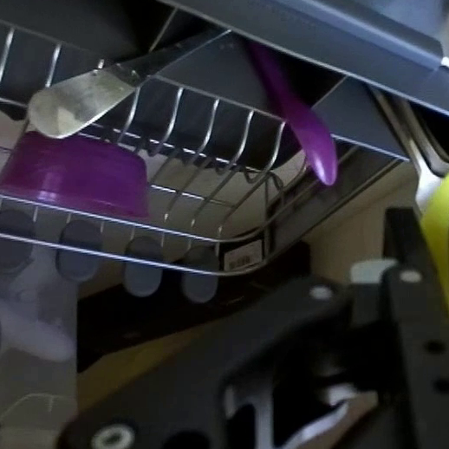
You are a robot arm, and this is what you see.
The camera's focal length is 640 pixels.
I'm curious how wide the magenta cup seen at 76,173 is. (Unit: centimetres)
Approx. 5.5 cm

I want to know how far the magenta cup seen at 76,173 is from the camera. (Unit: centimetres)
Approx. 47.0 cm

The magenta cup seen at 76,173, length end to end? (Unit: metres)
Approx. 0.104 m

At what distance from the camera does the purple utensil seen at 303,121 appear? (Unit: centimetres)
Approx. 34.9 cm

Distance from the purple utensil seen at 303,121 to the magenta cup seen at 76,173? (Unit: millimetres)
Approx. 209 mm

